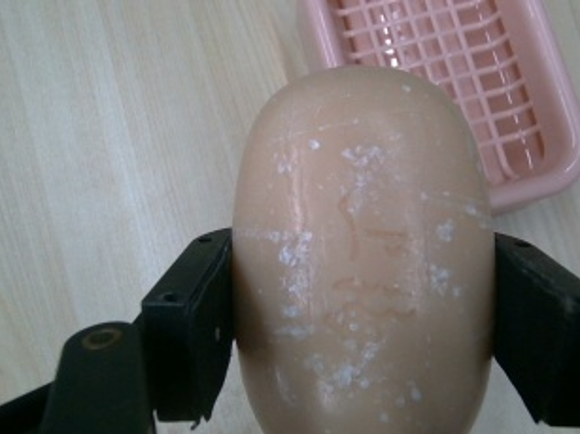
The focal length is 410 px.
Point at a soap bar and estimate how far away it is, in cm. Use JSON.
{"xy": [363, 261], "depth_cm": 6.9}
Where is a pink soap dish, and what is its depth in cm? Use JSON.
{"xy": [477, 44], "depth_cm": 16.1}
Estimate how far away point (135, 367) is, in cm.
5.8
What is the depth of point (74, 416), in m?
0.05
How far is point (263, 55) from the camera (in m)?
0.18
